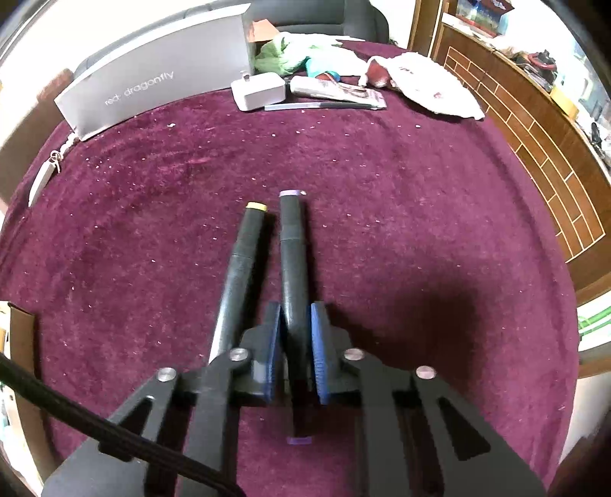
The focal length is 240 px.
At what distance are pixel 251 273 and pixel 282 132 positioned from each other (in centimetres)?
13.1

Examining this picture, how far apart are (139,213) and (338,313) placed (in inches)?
6.49

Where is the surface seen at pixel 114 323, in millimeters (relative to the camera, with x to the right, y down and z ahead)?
(-125, 50, 124)

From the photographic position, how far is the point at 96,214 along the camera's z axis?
0.161m

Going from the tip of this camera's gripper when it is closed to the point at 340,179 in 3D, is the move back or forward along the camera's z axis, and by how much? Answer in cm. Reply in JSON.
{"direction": "forward", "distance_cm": 3.5}

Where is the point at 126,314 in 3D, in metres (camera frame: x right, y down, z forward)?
(-0.114, 0.043, 0.126)

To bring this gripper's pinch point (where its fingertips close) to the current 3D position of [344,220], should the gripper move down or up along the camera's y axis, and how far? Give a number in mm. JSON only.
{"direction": "up", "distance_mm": 57}

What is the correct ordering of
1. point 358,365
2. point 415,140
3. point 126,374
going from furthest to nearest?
1. point 415,140
2. point 126,374
3. point 358,365

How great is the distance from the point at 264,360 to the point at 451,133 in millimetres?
273

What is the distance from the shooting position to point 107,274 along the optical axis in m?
0.138

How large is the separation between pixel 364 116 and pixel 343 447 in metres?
0.265

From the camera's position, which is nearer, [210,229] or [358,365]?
[358,365]

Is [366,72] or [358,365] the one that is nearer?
[358,365]

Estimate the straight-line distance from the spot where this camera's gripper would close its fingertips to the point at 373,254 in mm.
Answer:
60

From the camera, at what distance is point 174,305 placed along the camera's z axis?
0.426 feet

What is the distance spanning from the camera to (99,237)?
0.495ft

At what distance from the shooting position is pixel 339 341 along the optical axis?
85mm

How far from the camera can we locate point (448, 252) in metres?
0.139

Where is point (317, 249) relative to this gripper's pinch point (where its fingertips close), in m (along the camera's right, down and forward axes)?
(0.013, -0.038, 0.013)

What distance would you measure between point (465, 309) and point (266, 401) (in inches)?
5.41

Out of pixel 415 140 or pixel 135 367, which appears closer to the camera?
pixel 135 367

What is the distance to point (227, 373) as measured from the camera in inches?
2.60

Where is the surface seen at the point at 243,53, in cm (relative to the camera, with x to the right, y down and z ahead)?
(-5.4, -21.3, 18.3)

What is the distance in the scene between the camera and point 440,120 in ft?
0.661

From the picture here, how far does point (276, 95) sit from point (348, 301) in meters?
0.199

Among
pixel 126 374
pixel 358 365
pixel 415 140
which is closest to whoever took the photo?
pixel 358 365

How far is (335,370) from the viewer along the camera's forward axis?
0.228 ft
